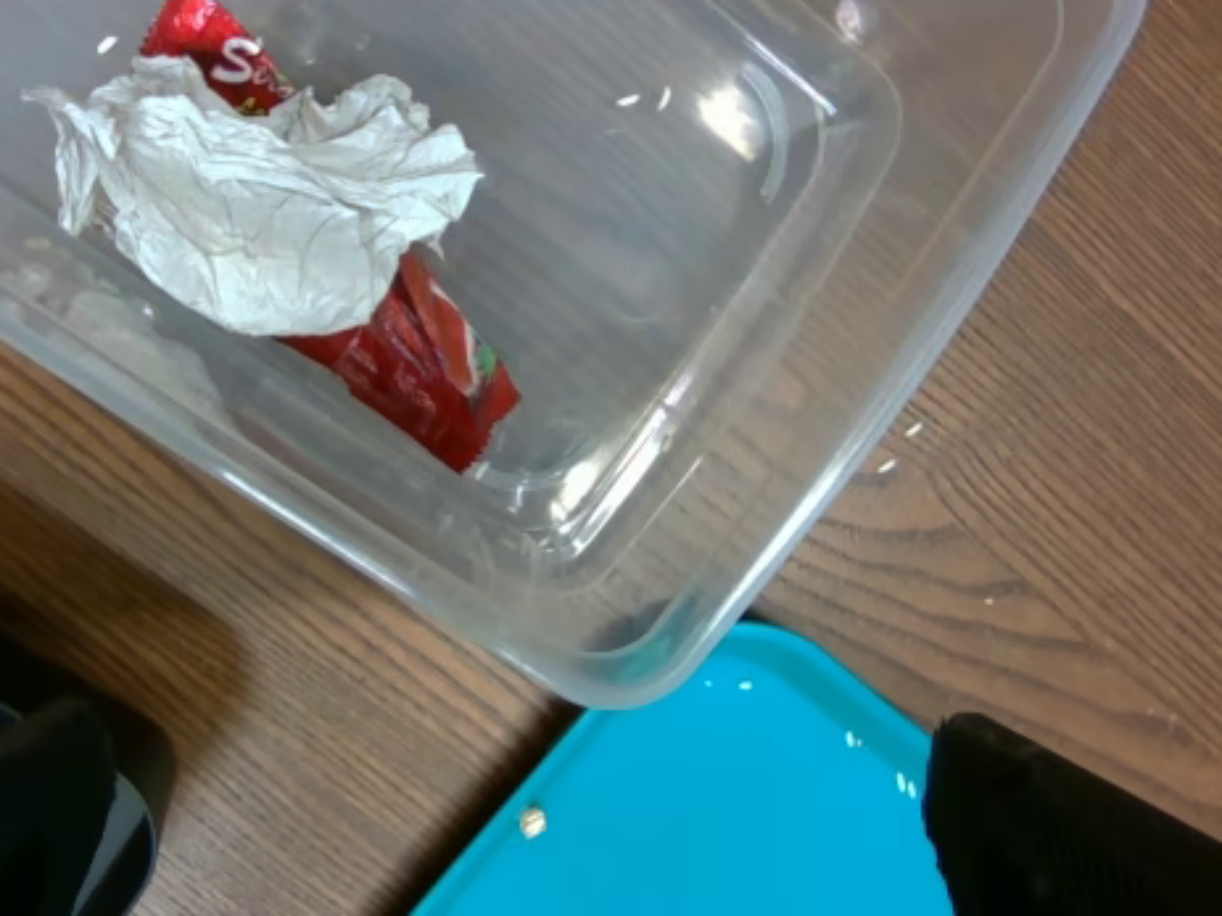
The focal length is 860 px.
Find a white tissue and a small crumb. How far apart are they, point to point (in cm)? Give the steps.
White tissue: pixel (275, 204), depth ≈ 19.9 cm
Small crumb: pixel (534, 822), depth ≈ 26.9 cm
Difference in the image plane ≈ 18.5 cm
Depth difference = 26.9 − 19.9 = 7.0 cm
Total distance = √(difference in the image plane² + depth difference²) = √(18.5² + 7.0²) = 19.8 cm
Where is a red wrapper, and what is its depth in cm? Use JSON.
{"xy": [418, 365], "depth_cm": 22.7}
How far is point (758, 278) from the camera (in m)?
0.27
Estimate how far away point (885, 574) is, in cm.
28.0
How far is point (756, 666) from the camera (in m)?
0.27
